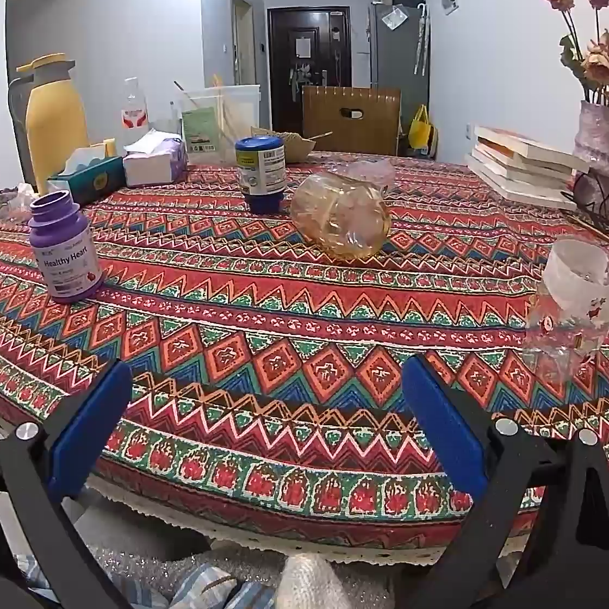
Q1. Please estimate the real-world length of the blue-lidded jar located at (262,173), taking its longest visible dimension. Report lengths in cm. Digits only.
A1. 10.3

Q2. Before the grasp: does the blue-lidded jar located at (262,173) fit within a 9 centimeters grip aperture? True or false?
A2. True.

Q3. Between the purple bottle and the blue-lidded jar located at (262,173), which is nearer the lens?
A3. purple bottle

